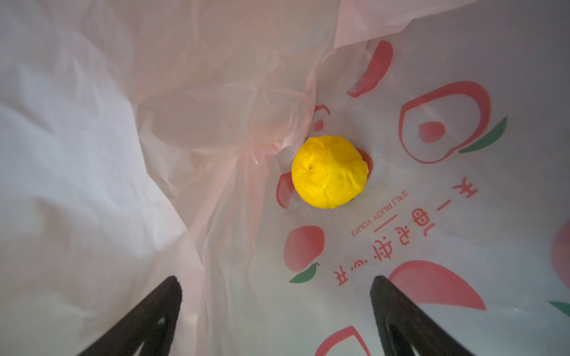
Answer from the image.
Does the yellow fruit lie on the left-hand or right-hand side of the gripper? right
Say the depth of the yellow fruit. ~7.1 in
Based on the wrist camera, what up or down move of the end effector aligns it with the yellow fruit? 0.3 in up
